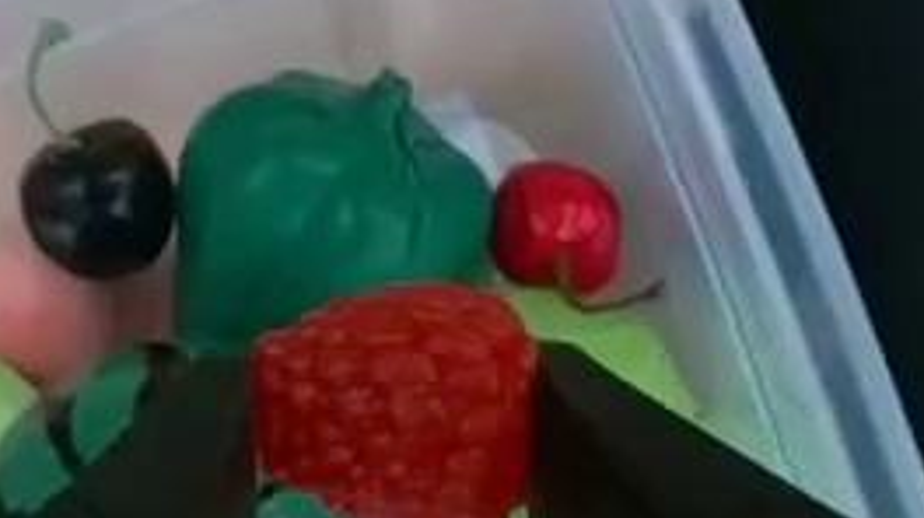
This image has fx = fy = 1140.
Out of the red cherry at 558,225 and the red strawberry at 400,404, the one further from the camera is the red cherry.
In camera coordinates, the dark cherry at 99,201 has a depth of 16 centimetres.
